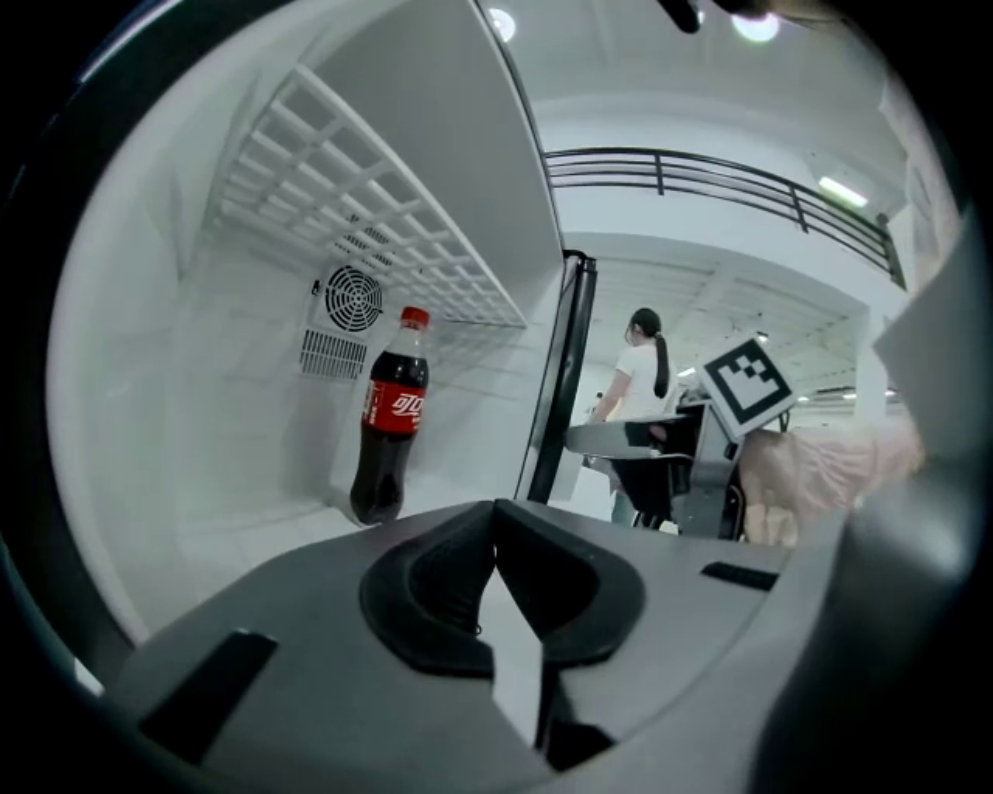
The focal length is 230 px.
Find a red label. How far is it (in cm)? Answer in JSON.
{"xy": [394, 407], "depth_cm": 21.9}
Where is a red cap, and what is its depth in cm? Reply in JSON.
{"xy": [411, 315], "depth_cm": 23.2}
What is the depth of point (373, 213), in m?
0.140
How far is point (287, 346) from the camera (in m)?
0.196
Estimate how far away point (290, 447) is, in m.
0.214
